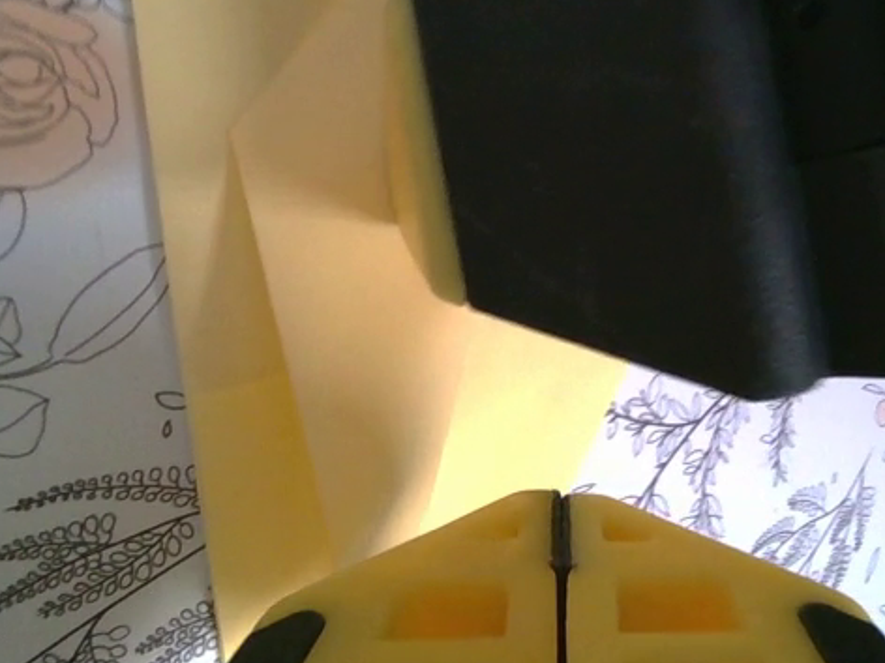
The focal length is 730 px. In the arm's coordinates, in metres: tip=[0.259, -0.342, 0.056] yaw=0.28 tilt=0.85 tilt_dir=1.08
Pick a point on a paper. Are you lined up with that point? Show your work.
Paper: at (297, 279)
Going straight down, the gripper lands at: (417, 486)
Gap right in the picture ≈ -0.021 m
Gap up in the picture ≈ 0.034 m
Picture right, in the arm's axes = (cos(yaw), sin(yaw)) = (cos(0.28), sin(0.28)) = (0.961, 0.276)
Picture up, in the arm's axes = (-sin(yaw), cos(yaw)) = (-0.276, 0.961)
Move = gap right · picture right + gap up · picture up = -0.021 · (0.961, 0.276) + 0.034 · (-0.276, 0.961) = (-0.030, 0.027) m
New position = tip + move = (0.259, -0.342) + (-0.030, 0.027) = (0.229, -0.315) m
Length of the move = √((-0.030)² + 0.027²) = 0.040 m
Lined up (within 0.02 m)? 0.040 ≥ 0.02, so no
